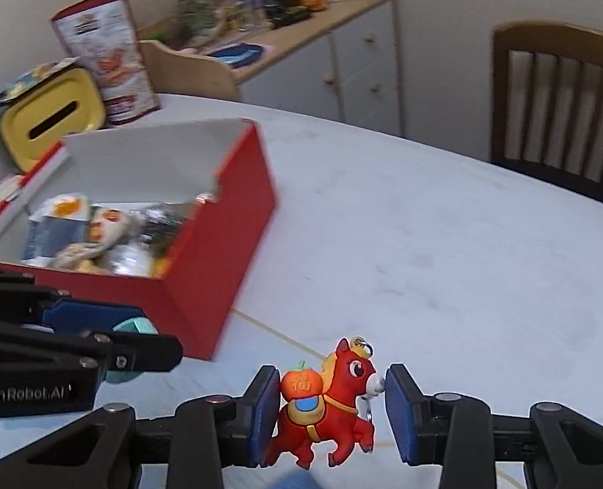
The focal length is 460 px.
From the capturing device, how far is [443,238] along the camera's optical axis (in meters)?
0.448

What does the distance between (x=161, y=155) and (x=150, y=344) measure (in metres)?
0.359

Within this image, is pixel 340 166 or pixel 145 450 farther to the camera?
pixel 340 166

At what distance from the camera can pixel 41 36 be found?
29.32 inches

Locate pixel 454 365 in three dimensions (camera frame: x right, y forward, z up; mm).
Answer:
(121, 346, -97)

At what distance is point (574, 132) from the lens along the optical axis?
0.928m

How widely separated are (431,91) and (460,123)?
0.406ft

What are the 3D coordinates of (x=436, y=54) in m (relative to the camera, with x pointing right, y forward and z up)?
(0.355, 1.130, 0.514)

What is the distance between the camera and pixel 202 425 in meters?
0.083

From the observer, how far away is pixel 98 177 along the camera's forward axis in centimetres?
57.1

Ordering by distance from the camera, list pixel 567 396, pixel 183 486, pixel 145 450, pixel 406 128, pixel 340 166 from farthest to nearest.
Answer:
pixel 406 128 > pixel 340 166 > pixel 567 396 > pixel 145 450 > pixel 183 486

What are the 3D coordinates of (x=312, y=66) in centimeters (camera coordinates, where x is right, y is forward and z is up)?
(1.9, 91.2, 36.9)

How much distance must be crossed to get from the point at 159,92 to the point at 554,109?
870mm

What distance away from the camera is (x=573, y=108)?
0.895m

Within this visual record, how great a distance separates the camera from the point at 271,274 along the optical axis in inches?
17.84

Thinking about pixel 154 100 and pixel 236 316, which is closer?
pixel 236 316

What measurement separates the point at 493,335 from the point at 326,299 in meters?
0.152

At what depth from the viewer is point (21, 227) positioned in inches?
18.98

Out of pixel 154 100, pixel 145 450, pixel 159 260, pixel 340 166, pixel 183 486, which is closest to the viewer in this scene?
pixel 183 486

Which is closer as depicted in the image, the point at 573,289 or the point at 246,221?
the point at 573,289

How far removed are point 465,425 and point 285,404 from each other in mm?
65

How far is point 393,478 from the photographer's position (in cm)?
28.9

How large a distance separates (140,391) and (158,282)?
0.125m
